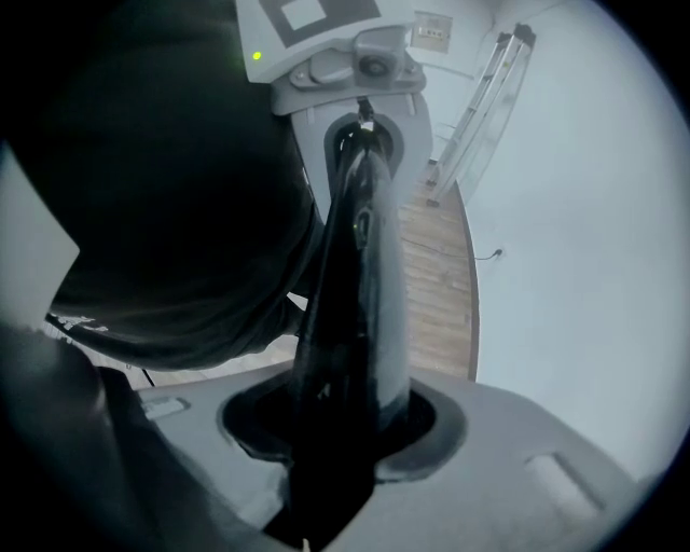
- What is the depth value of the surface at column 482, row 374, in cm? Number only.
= 69.8
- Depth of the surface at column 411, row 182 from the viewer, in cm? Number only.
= 13.6
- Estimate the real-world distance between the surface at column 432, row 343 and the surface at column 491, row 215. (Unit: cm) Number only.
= 115.6
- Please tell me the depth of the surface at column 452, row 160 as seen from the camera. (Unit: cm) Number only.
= 126.8
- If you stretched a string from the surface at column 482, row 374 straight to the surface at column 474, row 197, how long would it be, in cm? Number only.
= 166.9
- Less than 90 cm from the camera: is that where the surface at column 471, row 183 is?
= no
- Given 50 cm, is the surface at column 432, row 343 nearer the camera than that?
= no
